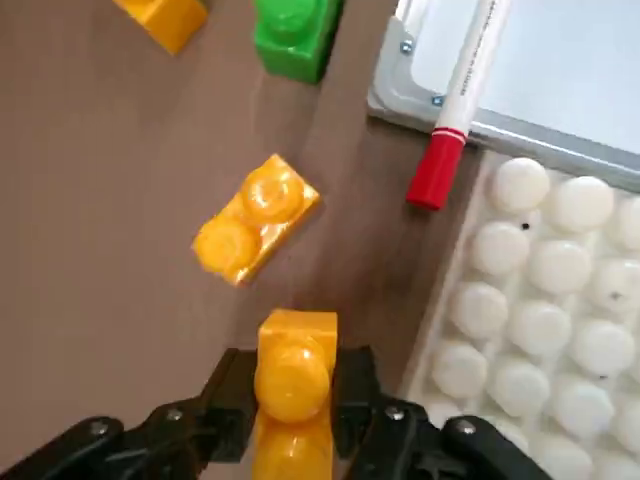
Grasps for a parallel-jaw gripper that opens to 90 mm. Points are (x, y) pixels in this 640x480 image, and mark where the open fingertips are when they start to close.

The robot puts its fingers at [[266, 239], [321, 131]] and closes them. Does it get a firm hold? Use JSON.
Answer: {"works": false, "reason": "finger_hits_object"}

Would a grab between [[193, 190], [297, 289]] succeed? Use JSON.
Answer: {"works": true}

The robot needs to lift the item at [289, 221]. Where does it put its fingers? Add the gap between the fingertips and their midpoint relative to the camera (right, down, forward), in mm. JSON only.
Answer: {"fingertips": [[222, 187], [298, 254]], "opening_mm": 53, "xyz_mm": [-33, -12, 202]}

